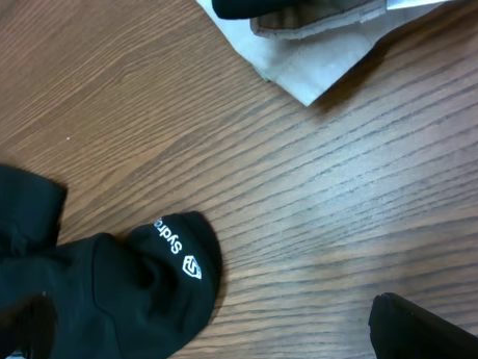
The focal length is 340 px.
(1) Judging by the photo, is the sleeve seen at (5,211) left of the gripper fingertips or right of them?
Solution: left
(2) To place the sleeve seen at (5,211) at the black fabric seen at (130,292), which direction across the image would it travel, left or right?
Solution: right
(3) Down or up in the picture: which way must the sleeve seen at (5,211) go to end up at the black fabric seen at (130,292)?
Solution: down
